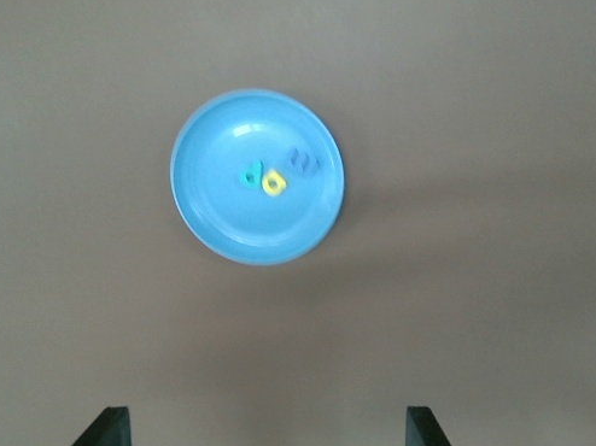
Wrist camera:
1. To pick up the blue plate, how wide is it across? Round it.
about 20cm
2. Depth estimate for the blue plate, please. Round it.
about 54cm
